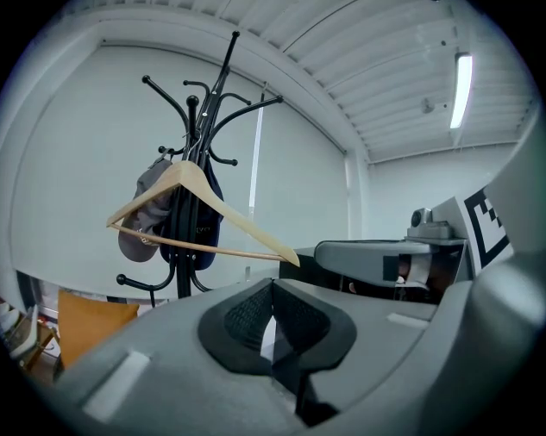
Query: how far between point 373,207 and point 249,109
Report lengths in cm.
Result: Approximately 312.6 centimetres.
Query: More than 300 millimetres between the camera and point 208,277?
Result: Yes.
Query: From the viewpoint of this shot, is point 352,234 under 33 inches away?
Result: No.
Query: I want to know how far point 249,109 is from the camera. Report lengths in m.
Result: Approximately 0.273 metres.
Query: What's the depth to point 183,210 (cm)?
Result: Approximately 24.5 centimetres.
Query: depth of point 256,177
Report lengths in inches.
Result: Approximately 35.7 inches.
